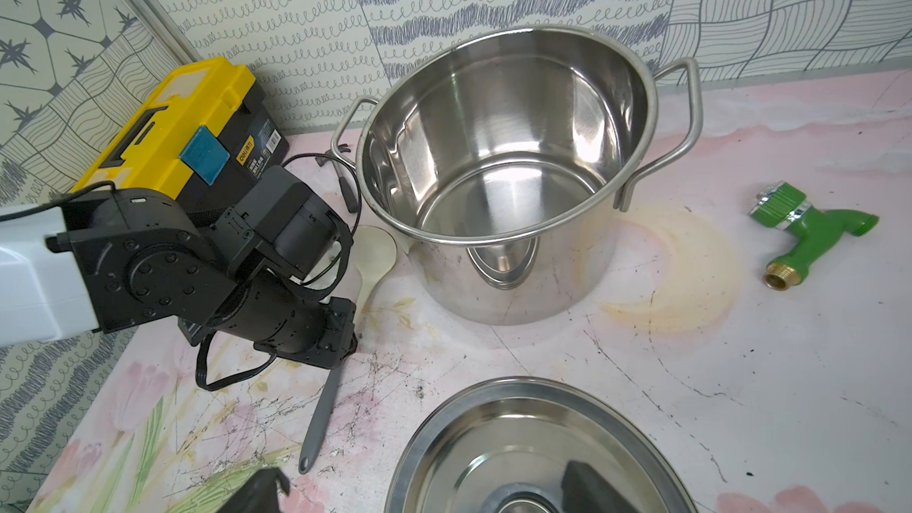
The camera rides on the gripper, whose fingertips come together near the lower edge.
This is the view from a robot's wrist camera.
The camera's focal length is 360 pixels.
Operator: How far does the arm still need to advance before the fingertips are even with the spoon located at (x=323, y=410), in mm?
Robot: 244 mm
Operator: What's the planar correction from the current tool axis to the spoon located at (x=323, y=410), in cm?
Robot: left by 11 cm, then down by 22 cm
